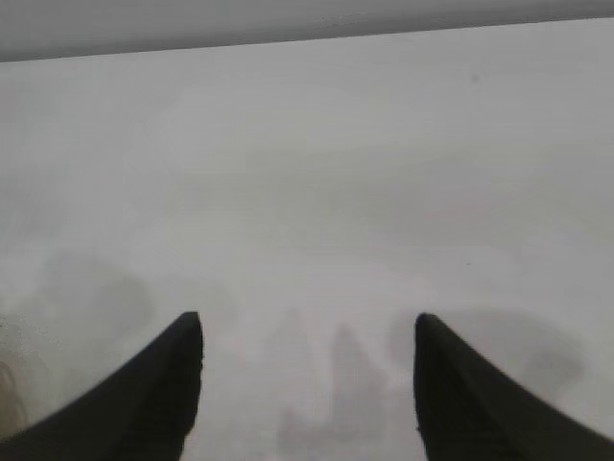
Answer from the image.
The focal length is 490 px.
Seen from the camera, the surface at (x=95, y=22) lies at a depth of 18.9 inches.
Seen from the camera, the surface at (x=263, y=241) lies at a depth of 12.9 inches.
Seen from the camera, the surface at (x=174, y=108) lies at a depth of 16.2 inches.
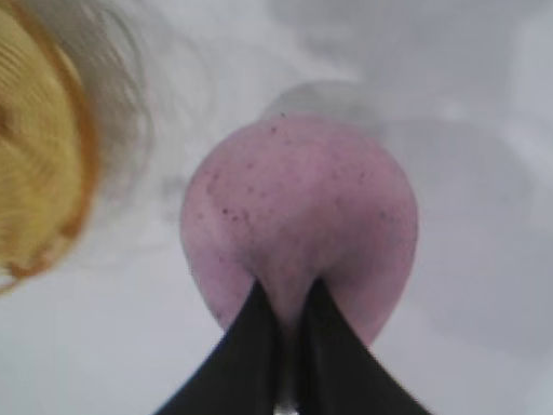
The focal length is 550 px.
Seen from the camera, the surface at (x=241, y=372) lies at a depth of 3.4 inches.
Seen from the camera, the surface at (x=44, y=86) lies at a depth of 7.5 inches.
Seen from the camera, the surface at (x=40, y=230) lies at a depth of 8.3 inches.
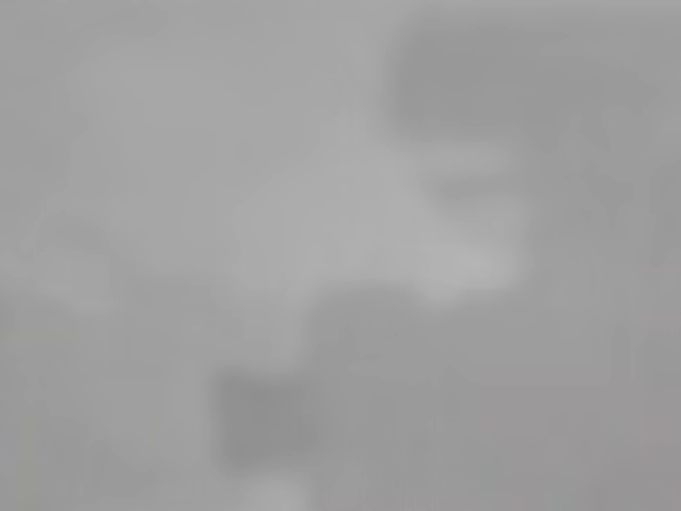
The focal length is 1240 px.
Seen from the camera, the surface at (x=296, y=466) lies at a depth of 11.2 inches.
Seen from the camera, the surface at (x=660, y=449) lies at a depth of 10.5 inches.
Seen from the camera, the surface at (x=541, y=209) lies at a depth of 10.7 inches.
